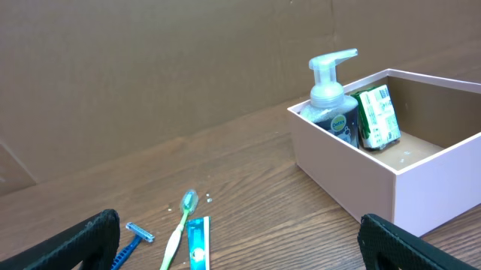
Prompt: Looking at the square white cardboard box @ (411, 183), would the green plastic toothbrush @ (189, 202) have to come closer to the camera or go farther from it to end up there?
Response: closer

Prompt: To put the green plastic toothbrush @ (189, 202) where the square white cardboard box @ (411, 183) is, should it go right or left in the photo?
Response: right

